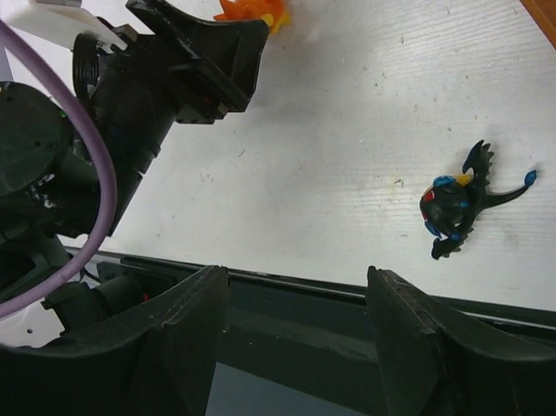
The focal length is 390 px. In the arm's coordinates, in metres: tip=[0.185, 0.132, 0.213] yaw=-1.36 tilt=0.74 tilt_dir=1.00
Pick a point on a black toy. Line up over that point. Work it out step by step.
Black toy: pixel (459, 200)
Spot straight below the gripper: (436, 137)
Gap right in the image ~ 0.033 m
Gap up in the image ~ -0.032 m
Image right, in the arm's axes = (cos(yaw), sin(yaw)) = (cos(-1.36), sin(-1.36)) = (0.209, -0.978)
Image up, in the arm's axes = (-sin(yaw), cos(yaw)) = (0.978, 0.209)
Move = gap right * image right + gap up * image up = 0.033 * (0.209, -0.978) + (-0.032) * (0.978, 0.209) = (-0.024, -0.039) m
Target = tip + move = (0.185, 0.132) + (-0.024, -0.039) = (0.161, 0.093) m
Distance to move = sqrt((-0.024)**2 + (-0.039)**2) = 0.046 m
Lined up to begin with (within 0.02 m)? 0.046 >= 0.02, so no
